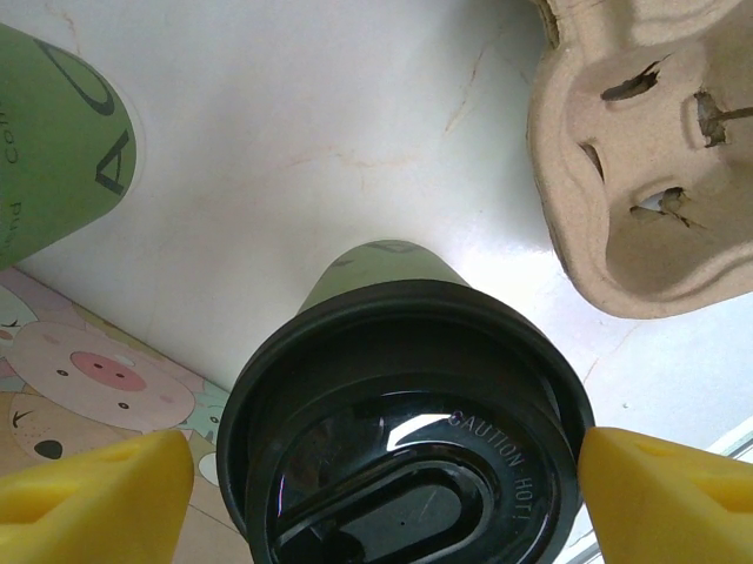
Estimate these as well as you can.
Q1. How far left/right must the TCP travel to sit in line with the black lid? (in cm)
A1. right: 0.4 cm

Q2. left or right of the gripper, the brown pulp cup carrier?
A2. right

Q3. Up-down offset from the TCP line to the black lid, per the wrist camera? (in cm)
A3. up: 0.9 cm

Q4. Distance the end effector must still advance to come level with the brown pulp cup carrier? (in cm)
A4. 11.7 cm

